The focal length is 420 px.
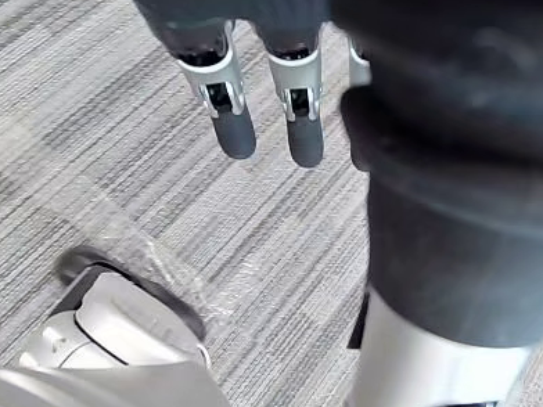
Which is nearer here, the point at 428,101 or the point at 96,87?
the point at 428,101

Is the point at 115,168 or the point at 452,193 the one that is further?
the point at 115,168

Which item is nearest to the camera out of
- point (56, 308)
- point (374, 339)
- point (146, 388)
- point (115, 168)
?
point (374, 339)

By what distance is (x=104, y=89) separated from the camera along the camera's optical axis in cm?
59.8

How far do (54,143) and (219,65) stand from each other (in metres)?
0.51

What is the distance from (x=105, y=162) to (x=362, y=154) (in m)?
0.57

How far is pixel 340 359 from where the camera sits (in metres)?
0.64

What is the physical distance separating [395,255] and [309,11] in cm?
3.8

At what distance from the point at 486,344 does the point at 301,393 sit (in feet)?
2.03

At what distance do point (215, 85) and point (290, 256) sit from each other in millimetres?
506

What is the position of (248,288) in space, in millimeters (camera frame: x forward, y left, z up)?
(612, 31, -123)

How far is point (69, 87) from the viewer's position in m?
0.59

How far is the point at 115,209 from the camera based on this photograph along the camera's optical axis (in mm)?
582

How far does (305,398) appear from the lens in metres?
0.61

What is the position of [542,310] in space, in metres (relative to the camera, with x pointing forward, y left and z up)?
(0.051, -0.037, -0.015)

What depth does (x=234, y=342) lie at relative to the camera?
59.7cm

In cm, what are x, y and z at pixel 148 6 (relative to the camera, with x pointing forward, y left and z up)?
(7.6, 1.9, 3.2)

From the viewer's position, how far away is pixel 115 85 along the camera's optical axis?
0.60 meters

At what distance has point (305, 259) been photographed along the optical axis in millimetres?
640

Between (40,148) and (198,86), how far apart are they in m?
0.49

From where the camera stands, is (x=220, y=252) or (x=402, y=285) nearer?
(x=402, y=285)

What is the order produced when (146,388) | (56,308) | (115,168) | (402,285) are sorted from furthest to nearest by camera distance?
1. (115,168)
2. (56,308)
3. (146,388)
4. (402,285)

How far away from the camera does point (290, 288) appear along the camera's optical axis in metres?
0.63
